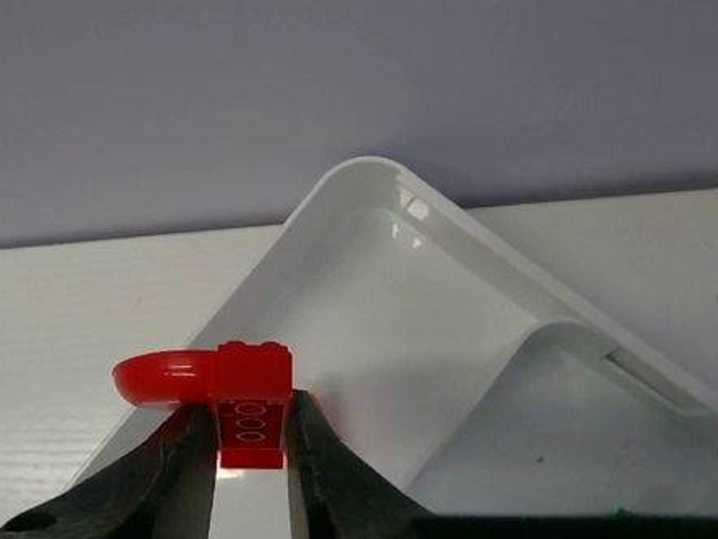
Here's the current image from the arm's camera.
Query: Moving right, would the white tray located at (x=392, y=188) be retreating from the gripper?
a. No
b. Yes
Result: b
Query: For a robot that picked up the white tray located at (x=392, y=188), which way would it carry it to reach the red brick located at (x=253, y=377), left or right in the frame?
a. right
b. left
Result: b
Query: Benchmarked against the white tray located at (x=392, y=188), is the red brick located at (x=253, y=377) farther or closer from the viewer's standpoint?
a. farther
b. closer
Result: b
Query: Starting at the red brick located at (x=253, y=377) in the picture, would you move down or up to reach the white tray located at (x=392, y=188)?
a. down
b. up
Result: b
